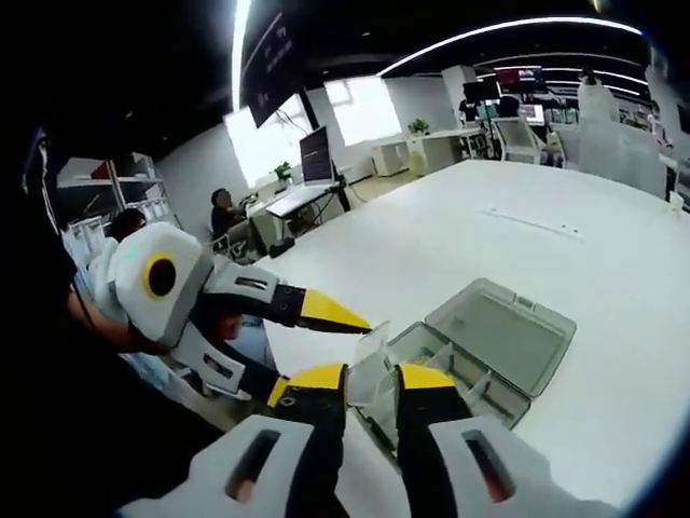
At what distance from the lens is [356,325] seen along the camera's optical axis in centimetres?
14.3

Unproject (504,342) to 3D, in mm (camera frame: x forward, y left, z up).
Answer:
(214, -163, -92)

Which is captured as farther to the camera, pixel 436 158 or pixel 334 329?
pixel 436 158

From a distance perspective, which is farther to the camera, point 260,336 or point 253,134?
point 253,134

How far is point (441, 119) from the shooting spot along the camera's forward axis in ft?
17.142

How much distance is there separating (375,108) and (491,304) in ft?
19.010

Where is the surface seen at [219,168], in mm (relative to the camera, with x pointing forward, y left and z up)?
(3658, 2878, 1894)

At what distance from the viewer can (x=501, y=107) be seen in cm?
149.4

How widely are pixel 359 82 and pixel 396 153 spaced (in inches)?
84.42

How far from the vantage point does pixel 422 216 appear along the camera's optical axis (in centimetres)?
62.1

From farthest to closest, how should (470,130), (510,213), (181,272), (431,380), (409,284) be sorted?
(470,130), (510,213), (409,284), (181,272), (431,380)

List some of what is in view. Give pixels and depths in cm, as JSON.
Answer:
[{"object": "white bench", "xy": [539, 248], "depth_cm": 33.8}, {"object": "seated person", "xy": [228, 210], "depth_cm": 293.9}]

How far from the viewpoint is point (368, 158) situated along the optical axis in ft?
16.282

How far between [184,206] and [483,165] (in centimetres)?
495.1

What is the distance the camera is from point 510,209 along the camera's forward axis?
494 mm

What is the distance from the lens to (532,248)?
1.143 feet

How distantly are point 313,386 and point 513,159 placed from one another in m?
2.618

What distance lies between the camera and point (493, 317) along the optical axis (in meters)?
0.248
